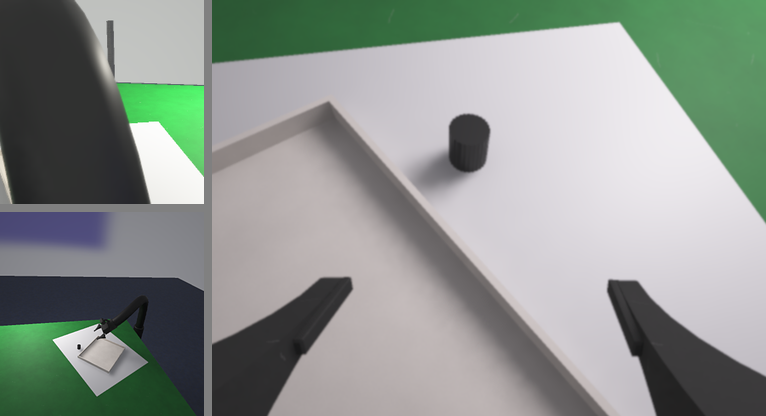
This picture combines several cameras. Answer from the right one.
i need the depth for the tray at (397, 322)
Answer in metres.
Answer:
about 0.192 metres
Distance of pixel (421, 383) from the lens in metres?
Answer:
about 0.179 metres
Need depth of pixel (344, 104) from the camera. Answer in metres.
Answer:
about 0.260 metres
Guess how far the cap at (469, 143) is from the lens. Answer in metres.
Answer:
about 0.218 metres
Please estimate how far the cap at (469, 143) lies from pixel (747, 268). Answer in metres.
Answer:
about 0.193 metres
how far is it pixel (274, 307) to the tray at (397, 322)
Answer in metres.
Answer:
about 0.059 metres
